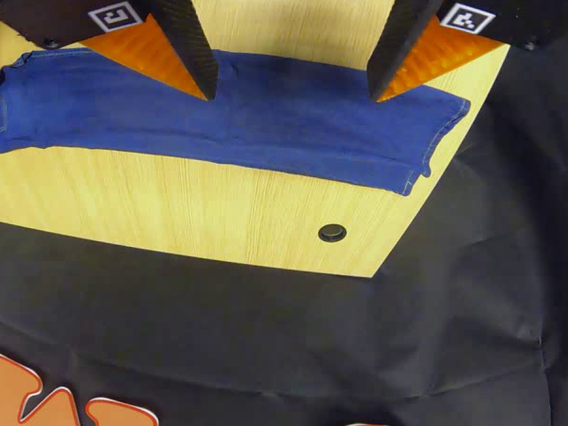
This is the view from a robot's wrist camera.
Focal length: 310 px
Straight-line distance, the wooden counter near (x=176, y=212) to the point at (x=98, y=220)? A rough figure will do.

Straight line: 21 cm.

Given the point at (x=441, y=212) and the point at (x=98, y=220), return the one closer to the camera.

I'd say the point at (x=98, y=220).

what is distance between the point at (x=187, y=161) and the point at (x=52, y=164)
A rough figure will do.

approx 29 cm

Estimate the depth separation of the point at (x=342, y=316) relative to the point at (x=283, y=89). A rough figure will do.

Something like 22 cm.

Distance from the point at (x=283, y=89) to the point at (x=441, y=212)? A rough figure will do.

I'd say 59 cm.

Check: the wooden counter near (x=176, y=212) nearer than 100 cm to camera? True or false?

True.

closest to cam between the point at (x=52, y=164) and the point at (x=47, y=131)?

The point at (x=47, y=131) is closer to the camera.

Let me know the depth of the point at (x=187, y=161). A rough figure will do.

It's roughly 44 cm from the lens.

